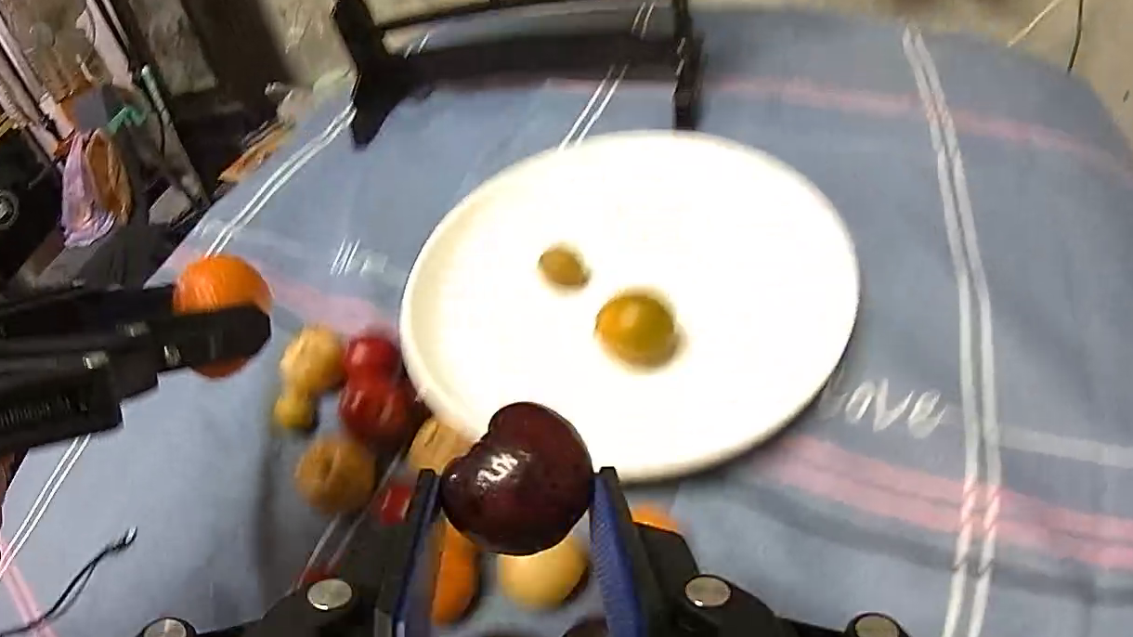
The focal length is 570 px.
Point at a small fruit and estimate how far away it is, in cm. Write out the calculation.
Pixel: (633, 323)
Edge pixels: (601, 309), (676, 346)
Span in pixels = √((676 − 601)² + (346 − 309)²) = 84 px
Actual span ≈ 4.2 cm
Depth = focal length × actual span / span in pixels = 570 × 4.2 / 84 = 28.5 cm
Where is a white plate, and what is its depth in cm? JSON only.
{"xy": [696, 218], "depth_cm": 35.0}
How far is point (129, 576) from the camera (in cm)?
29.2
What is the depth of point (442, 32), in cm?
70.6
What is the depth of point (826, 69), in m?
0.42
